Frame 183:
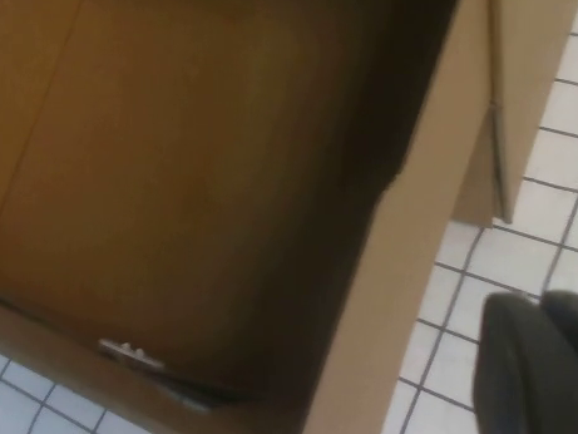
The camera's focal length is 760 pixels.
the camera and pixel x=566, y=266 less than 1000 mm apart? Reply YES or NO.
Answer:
YES
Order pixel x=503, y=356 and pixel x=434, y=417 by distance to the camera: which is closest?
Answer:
pixel x=503, y=356
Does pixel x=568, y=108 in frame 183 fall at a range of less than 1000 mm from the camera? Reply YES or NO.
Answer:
YES
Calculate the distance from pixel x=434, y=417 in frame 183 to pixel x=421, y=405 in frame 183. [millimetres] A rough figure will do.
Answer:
9
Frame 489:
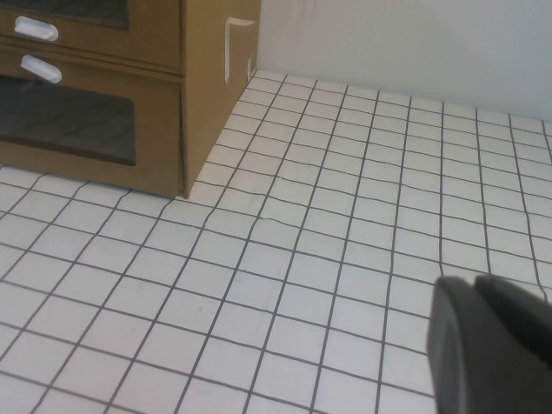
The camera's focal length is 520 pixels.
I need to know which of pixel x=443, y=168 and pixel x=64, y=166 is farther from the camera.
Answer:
pixel x=443, y=168
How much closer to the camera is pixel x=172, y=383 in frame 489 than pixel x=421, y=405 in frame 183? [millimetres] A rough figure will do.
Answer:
64
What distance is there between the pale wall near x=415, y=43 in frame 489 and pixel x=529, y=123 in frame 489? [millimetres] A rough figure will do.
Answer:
205
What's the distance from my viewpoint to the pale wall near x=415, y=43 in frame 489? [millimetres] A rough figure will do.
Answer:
756
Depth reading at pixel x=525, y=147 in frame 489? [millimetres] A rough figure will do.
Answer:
723
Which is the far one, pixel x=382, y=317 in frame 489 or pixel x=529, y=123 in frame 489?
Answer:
pixel x=529, y=123 in frame 489
